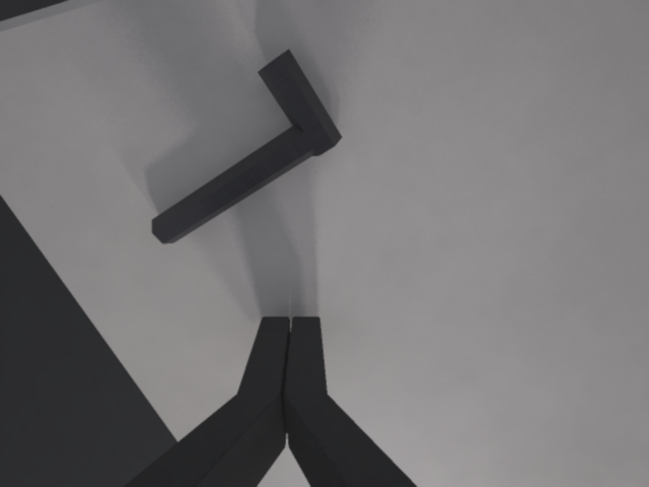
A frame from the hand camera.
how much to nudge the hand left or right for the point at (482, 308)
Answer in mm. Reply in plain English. To line the gripper up with the point at (482, 308), it needs to move 58 mm to the right.
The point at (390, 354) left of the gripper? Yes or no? no
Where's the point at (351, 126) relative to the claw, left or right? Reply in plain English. To center on the point at (351, 126), the arm must translate right.
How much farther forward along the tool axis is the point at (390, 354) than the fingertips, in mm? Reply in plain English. Along where the gripper points, the separation between its tips and the point at (390, 354) is 6 mm.
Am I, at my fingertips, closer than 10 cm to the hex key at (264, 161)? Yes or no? yes
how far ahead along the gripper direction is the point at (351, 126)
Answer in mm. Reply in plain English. The axial distance from the jaws to the point at (351, 126) is 6 mm.
